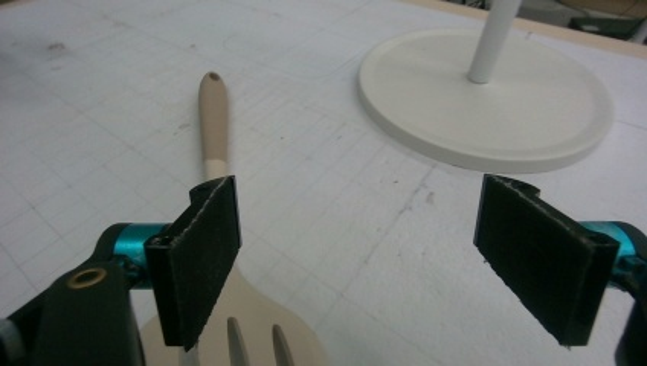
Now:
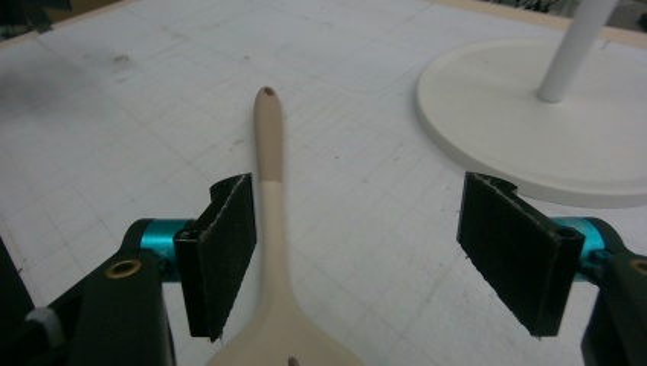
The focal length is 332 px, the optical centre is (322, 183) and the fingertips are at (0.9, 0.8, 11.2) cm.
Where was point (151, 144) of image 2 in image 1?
[90, 130]
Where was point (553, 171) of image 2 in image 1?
[481, 143]
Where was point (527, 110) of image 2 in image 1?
[459, 91]
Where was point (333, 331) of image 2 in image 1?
[275, 295]
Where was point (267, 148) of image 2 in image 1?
[212, 130]
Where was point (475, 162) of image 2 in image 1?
[413, 138]
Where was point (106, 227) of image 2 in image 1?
[38, 214]
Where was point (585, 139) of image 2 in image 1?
[508, 114]
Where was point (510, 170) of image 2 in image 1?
[444, 143]
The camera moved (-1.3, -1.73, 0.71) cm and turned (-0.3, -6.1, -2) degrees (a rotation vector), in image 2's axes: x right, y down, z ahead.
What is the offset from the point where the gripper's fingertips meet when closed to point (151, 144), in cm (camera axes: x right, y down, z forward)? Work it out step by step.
In image 1: (90, 130)
Lens distortion: small
With the camera's turn undone = (90, 130) rotated by (0.3, 6.1, 2) degrees = (141, 125)
Shift in y = 125 − 144 = -19 px
Pixels from centre = 125 − 183 = -58 px
Depth = (focal length × move down − pixels from centre × move ahead) ÷ shift = (332 × (-1.73) − (-58) × 0.71) ÷ (-19) = (-574.36 − (-41.18)) ÷ (-19) = -533.18 ÷ (-19) = 28.1 cm
Right of the camera = (x − centre x) × depth ÷ focal length = (151 − 322) × 28.1 ÷ 332 = -14.5 cm
Down from the camera = (y − centre y) × depth ÷ focal length = (144 − 183) × 28.1 ÷ 332 = -3.3 cm
Offset = (right, down, depth) − fingertips = (-14.5, -3.3, 28.1) − (0.9, 0.8, 11.2) = (-15.4, -4.1, 16.9) cm
If I closed now, would that point be between the fingertips? no
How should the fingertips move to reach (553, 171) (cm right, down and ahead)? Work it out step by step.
In image 1: (481, 143)
Lens distortion: small
With the camera's turn undone = (481, 143) rotated by (0.3, 6.1, 2) degrees = (529, 145)
Shift in y = 145 − 171 = -26 px
Pixels from centre = 145 − 183 = -38 px
Depth = (focal length × move down − pixels from centre × move ahead) ÷ shift = (332 × (-1.73) − (-38) × 0.71) ÷ (-26) = (-574.36 − (-26.98)) ÷ (-26) = -547.38 ÷ (-26) = 21.1 cm
Right of the camera = (x − centre x) × depth ÷ focal length = (553 − 322) × 21.1 ÷ 332 = 14.7 cm
Down from the camera = (y − centre y) × depth ÷ focal length = (171 − 183) × 21.1 ÷ 332 = -0.8 cm
Offset = (right, down, depth) − fingertips = (14.7, -0.8, 21.1) − (0.9, 0.8, 11.2) = (13.8, -1.6, 9.9) cm
If I closed now, would that point be between the fingertips? no
